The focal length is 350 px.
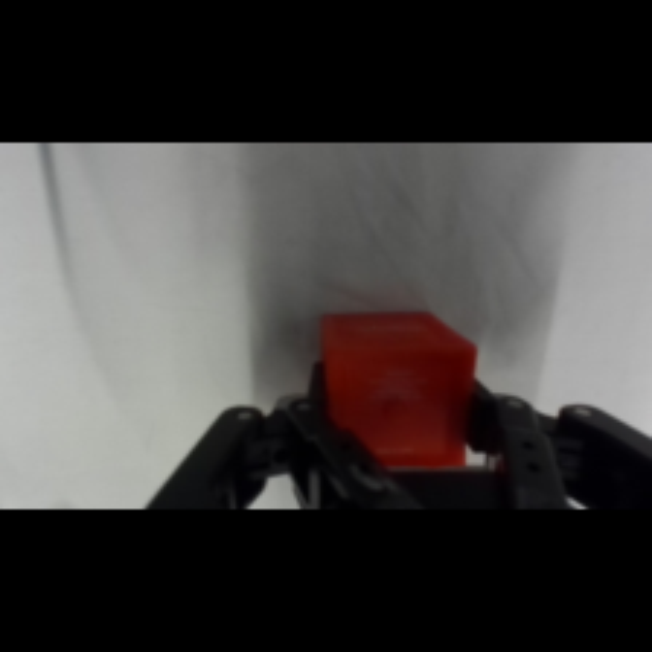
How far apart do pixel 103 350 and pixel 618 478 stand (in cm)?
20.9

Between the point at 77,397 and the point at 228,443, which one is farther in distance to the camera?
the point at 77,397

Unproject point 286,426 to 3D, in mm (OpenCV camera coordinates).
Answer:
(-13, 30, 111)

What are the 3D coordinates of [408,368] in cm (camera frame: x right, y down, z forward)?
(2.9, 1.3, 12.3)

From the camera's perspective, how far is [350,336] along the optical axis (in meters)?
0.137

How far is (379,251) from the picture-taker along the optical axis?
0.163 meters

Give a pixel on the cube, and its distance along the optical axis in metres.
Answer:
(397,388), 0.125 metres

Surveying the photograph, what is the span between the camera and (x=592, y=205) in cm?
15.9

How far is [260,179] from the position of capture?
15.5 centimetres

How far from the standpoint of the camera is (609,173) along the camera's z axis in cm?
15.6

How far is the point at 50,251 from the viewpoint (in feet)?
0.529

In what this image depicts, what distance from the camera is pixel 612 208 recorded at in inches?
6.27

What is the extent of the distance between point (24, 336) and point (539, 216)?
0.819ft

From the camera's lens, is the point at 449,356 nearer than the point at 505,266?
Yes

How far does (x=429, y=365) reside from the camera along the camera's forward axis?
12.3 cm

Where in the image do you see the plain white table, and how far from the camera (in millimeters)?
(132, 321), 170 millimeters

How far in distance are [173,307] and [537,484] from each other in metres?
0.157

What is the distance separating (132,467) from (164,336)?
77mm

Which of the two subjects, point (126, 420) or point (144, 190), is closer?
point (144, 190)
